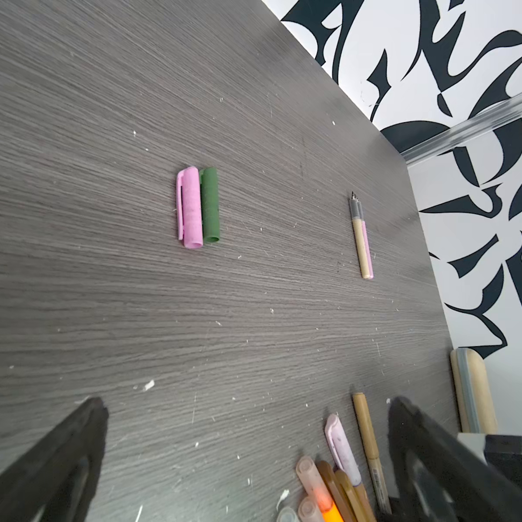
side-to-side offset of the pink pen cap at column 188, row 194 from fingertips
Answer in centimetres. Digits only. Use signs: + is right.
-3.8

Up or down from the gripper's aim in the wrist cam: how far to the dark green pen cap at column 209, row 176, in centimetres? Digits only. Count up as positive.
3.2

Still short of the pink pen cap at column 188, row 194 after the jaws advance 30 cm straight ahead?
No

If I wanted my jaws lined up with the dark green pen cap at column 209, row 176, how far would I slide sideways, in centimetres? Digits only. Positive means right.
-2.5

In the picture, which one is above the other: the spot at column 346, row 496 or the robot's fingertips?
The robot's fingertips

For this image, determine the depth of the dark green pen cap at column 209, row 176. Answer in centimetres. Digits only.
23.1

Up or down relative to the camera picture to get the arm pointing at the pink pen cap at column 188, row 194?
up

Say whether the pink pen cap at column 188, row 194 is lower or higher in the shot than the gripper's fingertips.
Higher

